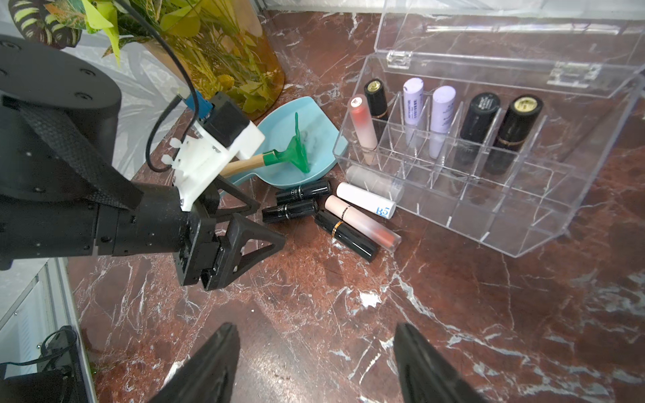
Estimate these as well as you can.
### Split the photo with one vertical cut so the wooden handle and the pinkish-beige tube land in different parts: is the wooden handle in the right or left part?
left

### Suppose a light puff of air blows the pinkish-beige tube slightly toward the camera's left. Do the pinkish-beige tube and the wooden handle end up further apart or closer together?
closer together

